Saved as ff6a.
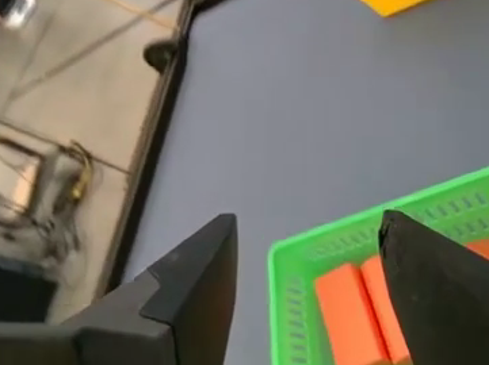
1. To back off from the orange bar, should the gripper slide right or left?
left
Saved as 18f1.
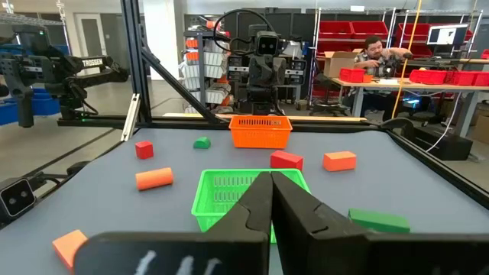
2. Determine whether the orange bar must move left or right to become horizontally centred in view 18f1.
right
